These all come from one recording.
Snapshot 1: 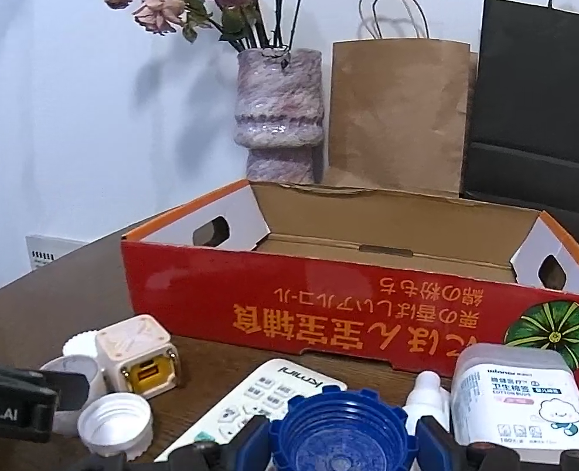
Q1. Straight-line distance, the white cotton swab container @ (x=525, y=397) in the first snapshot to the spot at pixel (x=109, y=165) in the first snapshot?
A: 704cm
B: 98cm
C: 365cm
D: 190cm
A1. B

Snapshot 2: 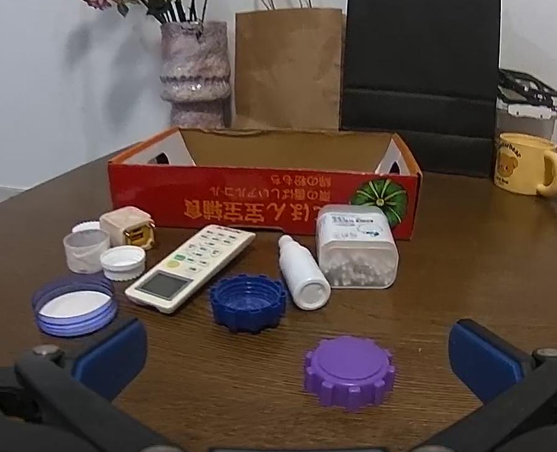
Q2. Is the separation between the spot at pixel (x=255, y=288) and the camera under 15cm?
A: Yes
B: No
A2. B

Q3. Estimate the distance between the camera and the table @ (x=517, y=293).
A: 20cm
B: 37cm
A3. B

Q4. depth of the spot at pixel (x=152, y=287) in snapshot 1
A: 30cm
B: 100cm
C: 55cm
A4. A

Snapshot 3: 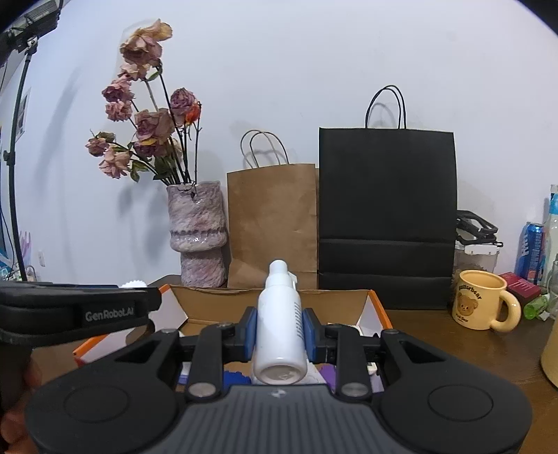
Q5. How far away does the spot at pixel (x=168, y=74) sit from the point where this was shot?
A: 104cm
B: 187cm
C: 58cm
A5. C

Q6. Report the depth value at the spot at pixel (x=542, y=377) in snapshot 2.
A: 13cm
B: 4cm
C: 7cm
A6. C

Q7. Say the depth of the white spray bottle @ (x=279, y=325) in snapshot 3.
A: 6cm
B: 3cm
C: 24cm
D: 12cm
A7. D

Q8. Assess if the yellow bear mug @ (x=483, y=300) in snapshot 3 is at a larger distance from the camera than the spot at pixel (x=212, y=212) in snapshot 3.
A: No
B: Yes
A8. A

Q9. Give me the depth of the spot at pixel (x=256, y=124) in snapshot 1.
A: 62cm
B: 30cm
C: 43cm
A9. A

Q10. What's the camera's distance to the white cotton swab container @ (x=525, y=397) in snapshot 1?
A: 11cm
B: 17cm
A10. B

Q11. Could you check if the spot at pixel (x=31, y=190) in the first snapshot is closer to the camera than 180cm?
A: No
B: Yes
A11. B

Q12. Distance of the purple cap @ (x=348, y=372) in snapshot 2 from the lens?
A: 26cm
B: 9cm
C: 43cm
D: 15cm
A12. A

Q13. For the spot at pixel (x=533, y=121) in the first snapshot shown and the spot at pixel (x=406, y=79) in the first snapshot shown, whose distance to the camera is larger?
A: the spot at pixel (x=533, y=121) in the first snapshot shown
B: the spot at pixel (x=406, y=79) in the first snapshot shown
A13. B

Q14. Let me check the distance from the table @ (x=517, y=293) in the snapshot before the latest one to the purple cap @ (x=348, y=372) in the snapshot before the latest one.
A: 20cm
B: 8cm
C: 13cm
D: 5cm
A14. A

